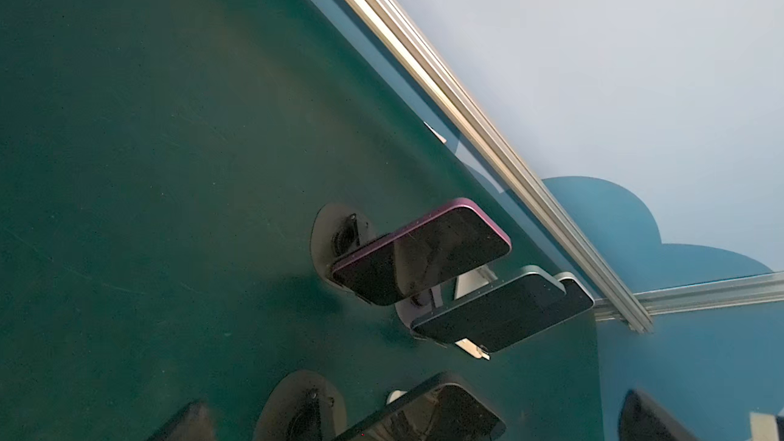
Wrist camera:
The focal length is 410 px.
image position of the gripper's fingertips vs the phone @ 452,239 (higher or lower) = Lower.
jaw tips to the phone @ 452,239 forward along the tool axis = 19.7 cm.
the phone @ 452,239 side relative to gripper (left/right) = Right.
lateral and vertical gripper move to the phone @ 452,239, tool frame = Right: 3.3 cm, down: 8.9 cm.
